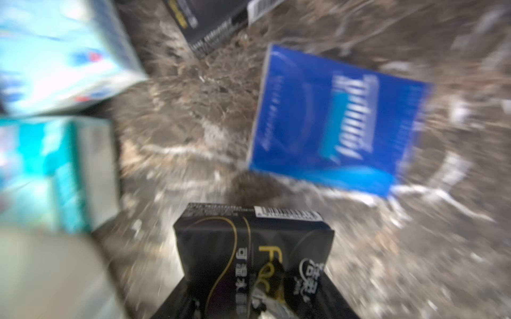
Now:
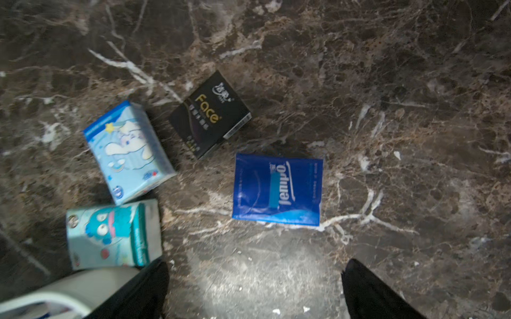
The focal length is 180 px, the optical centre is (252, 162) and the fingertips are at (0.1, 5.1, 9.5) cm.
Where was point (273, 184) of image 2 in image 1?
[335, 114]
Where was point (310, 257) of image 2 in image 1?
[344, 237]
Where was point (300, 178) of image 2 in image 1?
[385, 112]
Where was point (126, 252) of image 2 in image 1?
[43, 207]
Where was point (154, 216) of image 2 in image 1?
[103, 150]
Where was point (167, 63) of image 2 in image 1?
out of view
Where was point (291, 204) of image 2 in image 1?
[356, 157]
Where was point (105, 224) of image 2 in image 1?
out of view
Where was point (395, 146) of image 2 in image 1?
[510, 90]
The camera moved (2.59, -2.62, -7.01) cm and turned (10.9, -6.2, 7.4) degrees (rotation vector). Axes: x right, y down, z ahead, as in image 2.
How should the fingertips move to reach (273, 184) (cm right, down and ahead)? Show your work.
In image 1: (335, 114)
Lens distortion: small
Without the rotation = (335, 114) rotated by (-10.9, 6.2, -7.4) degrees = (351, 136)
Shift in x = 351 - 273 = 78 px
Pixels from centre = 351 - 252 = 99 px
Depth = (focal length * move right - pixels from centre * move ahead) / shift = (180 * 2.59 - 99 * (-7.01)) / 78 = (466.2 - (-693.99)) / 78 = 1160.19 / 78 = 14.9 cm
Right of the camera ~ 1.8 cm
Down from the camera ~ 1.6 cm
Offset = (right, down, depth) - fingertips = (1.8, 1.6, 14.9) - (0.1, 5.1, 9.5) = (1.7, -3.5, 5.4) cm
Would closing now pinch that exact spot? no
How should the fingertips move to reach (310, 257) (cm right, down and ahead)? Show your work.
In image 1: (344, 237)
Lens distortion: small
Without the rotation = (344, 237) rotated by (-10.9, 6.2, -7.4) degrees = (395, 272)
Shift in x = 395 - 310 = 85 px
Pixels from centre = 395 - 252 = 143 px
Depth = (focal length * move right - pixels from centre * move ahead) / shift = (180 * 2.59 - 143 * (-7.01)) / 85 = (466.2 - (-1002.43)) / 85 = 1468.63 / 85 = 17.3 cm
Right of the camera ~ 5.6 cm
Down from the camera ~ 8.5 cm
Offset = (right, down, depth) - fingertips = (5.6, 8.5, 17.3) - (0.1, 5.1, 9.5) = (5.5, 3.4, 7.8) cm
Would closing now pinch that exact spot? no
